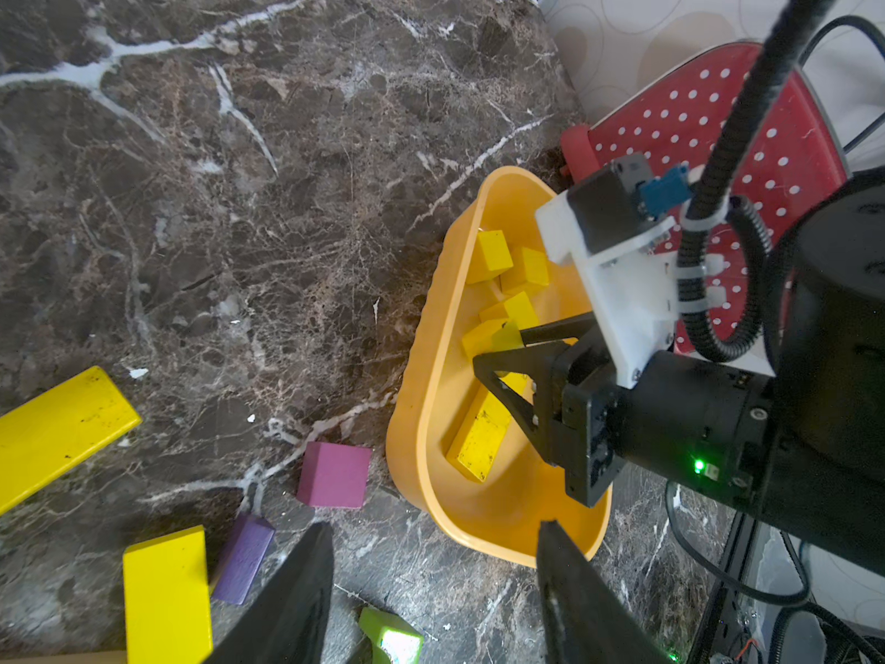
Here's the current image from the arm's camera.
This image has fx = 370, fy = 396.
nearest to gripper (the long scuffed yellow plank seen at column 12, row 448 | the short yellow block seen at column 167, row 591) - the short yellow block
